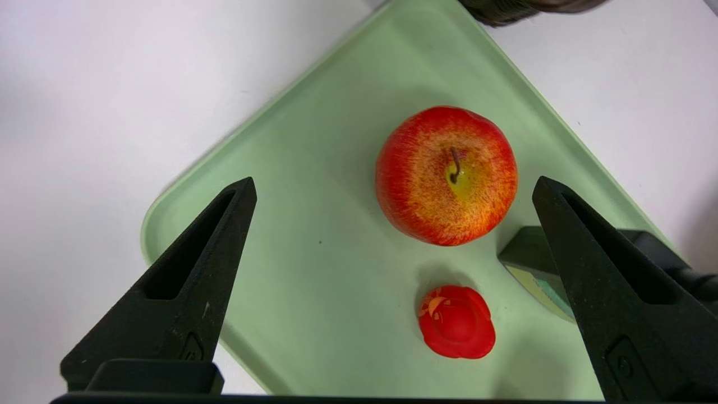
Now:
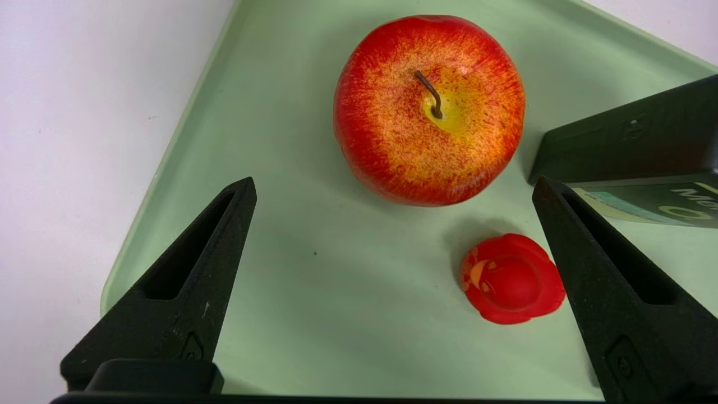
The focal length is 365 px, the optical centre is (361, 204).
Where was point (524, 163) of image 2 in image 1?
[499, 241]
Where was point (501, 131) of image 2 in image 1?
[491, 209]
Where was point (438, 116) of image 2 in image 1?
[453, 182]
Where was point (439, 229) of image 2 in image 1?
[419, 264]
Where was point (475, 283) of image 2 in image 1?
[430, 311]
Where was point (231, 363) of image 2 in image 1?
hidden
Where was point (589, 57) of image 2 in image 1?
[576, 185]
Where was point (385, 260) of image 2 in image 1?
[369, 269]
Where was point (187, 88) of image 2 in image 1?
[280, 82]
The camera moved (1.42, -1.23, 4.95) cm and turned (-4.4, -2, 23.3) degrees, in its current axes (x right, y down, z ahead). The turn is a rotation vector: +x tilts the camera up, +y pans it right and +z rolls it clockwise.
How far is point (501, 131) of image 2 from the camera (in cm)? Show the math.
Match in image 1: (491, 209)
Lens distortion: small
With the camera's turn undone = (491, 209) rotated by (4.4, 2, -23.3) degrees = (492, 126)
Parallax in x = 492 - 501 = -9 px, too small to triangulate
Depth ≈ 13.3 cm
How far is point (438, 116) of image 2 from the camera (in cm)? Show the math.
Match in image 1: (453, 182)
Lens distortion: small
With the camera's turn undone = (453, 182) rotated by (4.4, 2, -23.3) degrees = (445, 116)
Parallax in x = 445 - 438 = 7 px, too small to triangulate
Depth ≈ 13.7 cm
